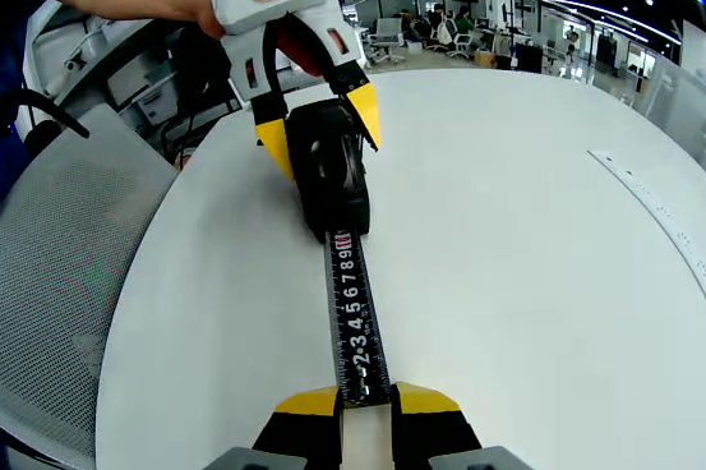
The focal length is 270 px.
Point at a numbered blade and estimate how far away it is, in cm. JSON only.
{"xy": [364, 381], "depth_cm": 11.3}
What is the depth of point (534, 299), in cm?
14.1
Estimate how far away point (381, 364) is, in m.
0.12
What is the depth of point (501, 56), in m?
3.00
